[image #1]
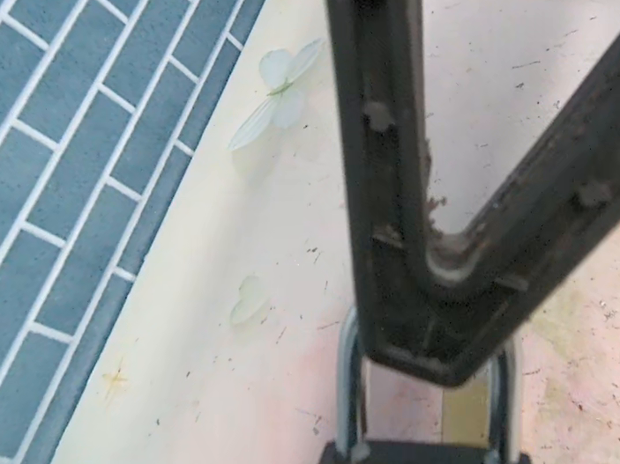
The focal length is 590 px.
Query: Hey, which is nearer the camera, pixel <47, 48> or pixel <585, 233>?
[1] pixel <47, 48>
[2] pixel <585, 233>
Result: [2]
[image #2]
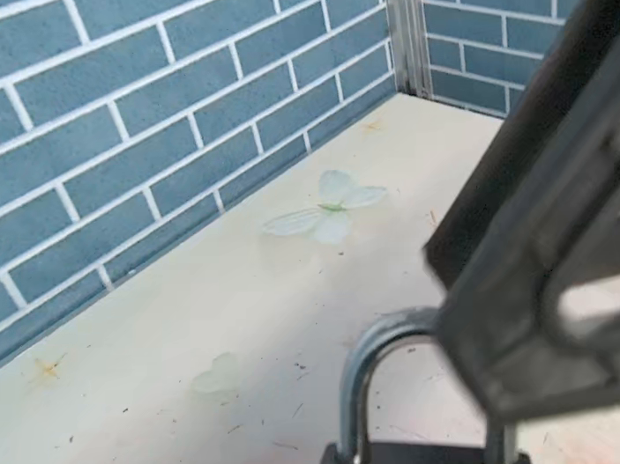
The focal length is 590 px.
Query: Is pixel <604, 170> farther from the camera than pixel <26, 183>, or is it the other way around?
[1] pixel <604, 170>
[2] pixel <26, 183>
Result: [2]
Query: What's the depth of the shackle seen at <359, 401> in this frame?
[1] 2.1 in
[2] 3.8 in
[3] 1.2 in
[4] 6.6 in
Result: [2]
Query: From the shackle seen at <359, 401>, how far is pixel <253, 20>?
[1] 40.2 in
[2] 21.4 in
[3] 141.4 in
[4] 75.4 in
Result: [2]
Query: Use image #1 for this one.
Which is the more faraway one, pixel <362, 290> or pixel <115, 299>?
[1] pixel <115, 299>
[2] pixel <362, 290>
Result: [1]
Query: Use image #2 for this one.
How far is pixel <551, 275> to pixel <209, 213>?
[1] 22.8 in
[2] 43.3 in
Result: [1]
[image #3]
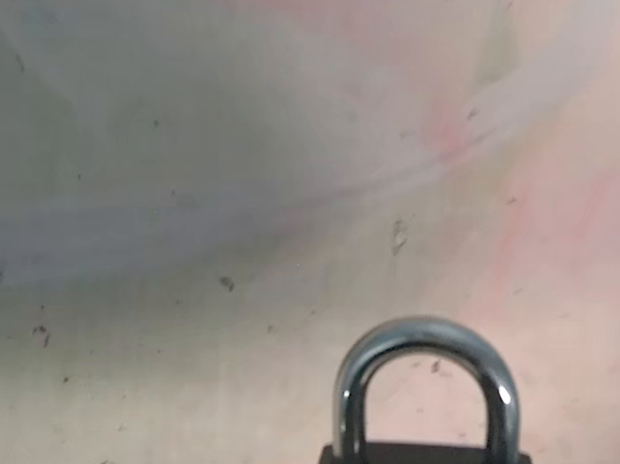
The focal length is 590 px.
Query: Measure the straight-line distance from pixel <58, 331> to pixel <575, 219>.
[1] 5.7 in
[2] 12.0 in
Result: [1]
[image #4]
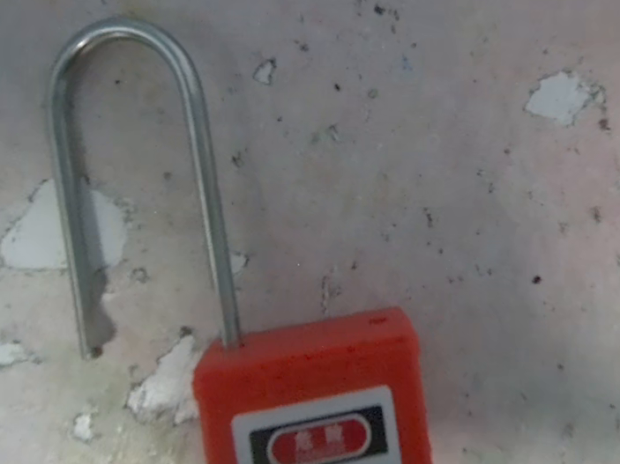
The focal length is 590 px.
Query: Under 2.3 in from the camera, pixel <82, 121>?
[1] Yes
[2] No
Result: [2]
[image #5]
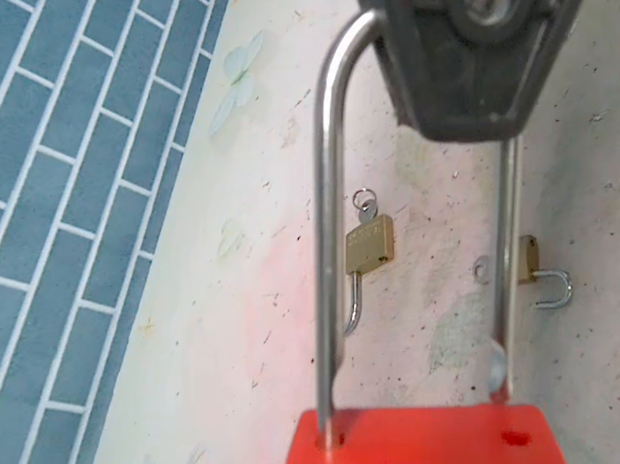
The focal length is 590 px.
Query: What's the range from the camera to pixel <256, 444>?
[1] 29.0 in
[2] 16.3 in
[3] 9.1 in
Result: [2]
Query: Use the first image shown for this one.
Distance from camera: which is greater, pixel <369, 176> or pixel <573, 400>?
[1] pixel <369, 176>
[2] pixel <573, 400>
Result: [2]
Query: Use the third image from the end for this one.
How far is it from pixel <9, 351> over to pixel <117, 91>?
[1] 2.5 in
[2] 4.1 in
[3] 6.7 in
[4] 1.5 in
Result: [1]
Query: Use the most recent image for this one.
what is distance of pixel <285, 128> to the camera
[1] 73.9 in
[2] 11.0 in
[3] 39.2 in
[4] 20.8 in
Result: [4]
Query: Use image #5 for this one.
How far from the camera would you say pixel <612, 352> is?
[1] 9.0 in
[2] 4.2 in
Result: [1]
